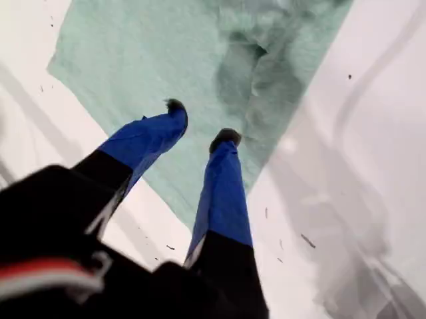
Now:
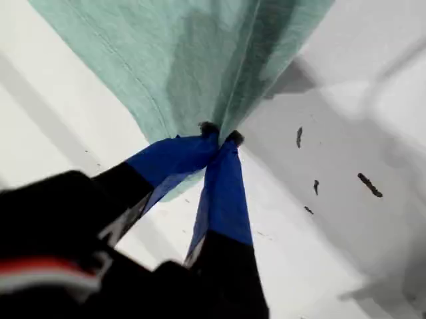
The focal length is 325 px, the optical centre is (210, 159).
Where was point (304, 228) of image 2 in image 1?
[283, 267]
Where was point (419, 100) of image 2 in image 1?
[324, 186]
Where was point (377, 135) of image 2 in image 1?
[311, 204]
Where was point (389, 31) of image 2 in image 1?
[304, 156]
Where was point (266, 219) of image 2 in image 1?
[260, 262]
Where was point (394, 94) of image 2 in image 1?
[313, 184]
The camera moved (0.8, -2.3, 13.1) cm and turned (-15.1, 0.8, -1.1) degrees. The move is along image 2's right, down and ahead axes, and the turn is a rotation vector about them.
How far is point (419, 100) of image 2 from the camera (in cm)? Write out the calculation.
Same point in image 1: (324, 186)
Lens distortion: small
Corrected for the turn = (324, 186) rotated by (15.1, -0.8, 1.1) degrees = (321, 102)
Shift in x = 321 - 419 = -98 px
Pixels from centre = 321 - 210 = 111 px
Depth = (focal length * move right - pixels from centre * move ahead) / shift = (325 * 0.8 - 111 * 13.1) / (-98) = (260 - 1454.1) / (-98) = -1194.1 / (-98) = 12.2 cm
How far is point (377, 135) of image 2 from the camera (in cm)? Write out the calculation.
Same point in image 1: (311, 204)
Lens distortion: small
Corrected for the turn = (311, 204) rotated by (15.1, -0.8, 1.1) degrees = (306, 120)
Shift in x = 306 - 377 = -71 px
Pixels from centre = 306 - 210 = 96 px
Depth = (focal length * move right - pixels from centre * move ahead) / shift = (325 * 0.8 - 96 * 13.1) / (-71) = (260 - 1257.6) / (-71) = -997.6 / (-71) = 14.1 cm
